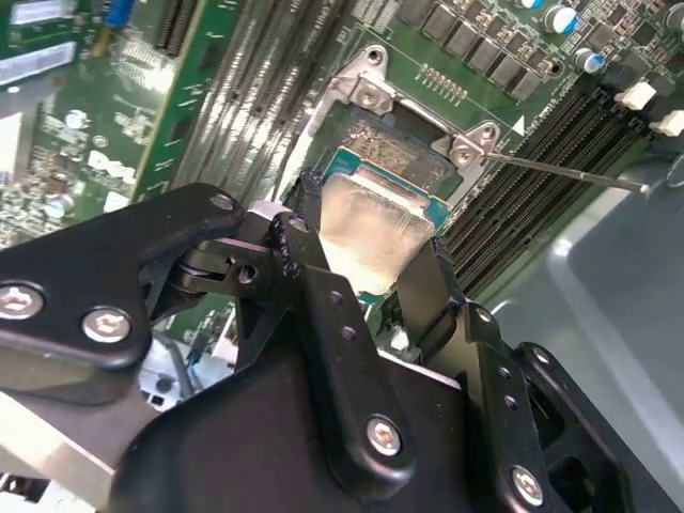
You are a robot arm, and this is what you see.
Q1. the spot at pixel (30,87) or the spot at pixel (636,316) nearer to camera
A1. The spot at pixel (30,87), it seems.

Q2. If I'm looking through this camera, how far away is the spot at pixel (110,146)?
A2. I'd say 18.1cm.

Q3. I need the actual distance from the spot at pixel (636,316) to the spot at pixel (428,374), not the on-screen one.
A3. They're about 11.1cm apart.

